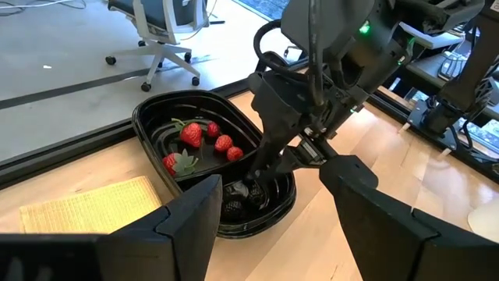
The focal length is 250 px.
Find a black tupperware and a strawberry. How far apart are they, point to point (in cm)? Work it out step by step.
Black tupperware: at (199, 106), depth: about 39.7 cm
Strawberry: at (224, 140), depth: about 38.1 cm
Difference across the image: about 6.7 cm
Depth difference = 39.7 - 38.1 = 1.6 cm
Distance = sqrt(difference across the image^2 + depth difference^2) = sqrt(6.7^2 + 1.6^2) = 6.9 cm
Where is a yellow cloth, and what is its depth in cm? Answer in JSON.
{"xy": [97, 211], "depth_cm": 24.6}
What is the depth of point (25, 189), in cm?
25.8
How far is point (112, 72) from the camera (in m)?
1.856
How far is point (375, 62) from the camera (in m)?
0.215
